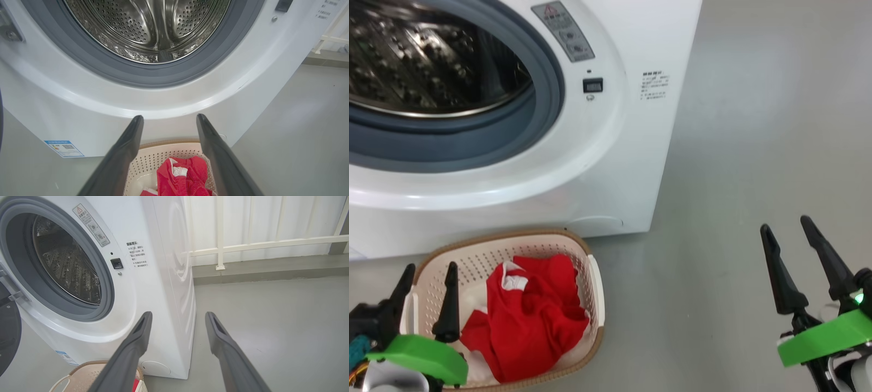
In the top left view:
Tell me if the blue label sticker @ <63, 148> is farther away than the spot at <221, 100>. Yes
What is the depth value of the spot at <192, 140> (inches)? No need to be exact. 15 in
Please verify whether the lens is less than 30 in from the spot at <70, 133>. Yes
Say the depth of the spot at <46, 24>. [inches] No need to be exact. 7 in
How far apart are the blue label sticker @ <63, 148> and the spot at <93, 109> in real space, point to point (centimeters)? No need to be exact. 21 cm
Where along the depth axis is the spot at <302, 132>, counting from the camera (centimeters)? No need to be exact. 68 cm
